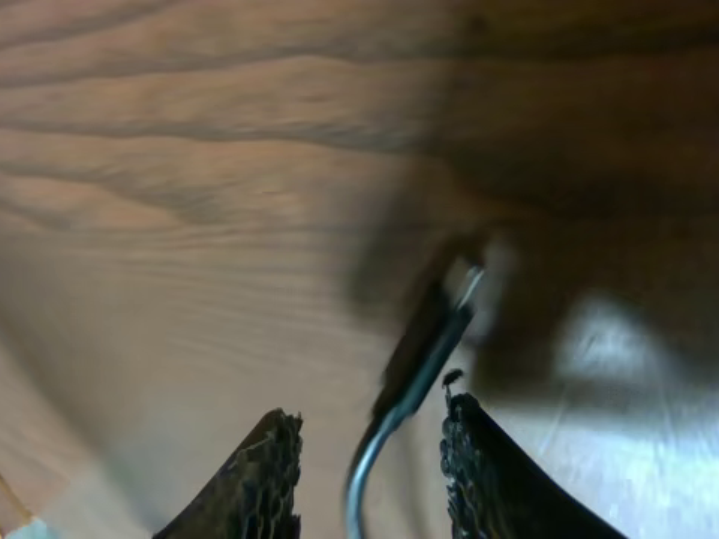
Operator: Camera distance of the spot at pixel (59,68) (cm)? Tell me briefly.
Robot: Looking through the camera, the spot at pixel (59,68) is about 12.1 cm away.
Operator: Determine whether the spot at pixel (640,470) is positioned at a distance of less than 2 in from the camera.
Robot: no
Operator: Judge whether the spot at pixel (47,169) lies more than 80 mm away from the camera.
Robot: yes
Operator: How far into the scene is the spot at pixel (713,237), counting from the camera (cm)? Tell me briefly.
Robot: The depth of the spot at pixel (713,237) is 6.3 cm.
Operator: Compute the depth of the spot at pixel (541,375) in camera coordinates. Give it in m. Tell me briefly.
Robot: The camera sees the spot at pixel (541,375) at a depth of 0.088 m.
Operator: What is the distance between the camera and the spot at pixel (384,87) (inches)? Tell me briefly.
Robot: The spot at pixel (384,87) appears at a camera distance of 3.0 in.
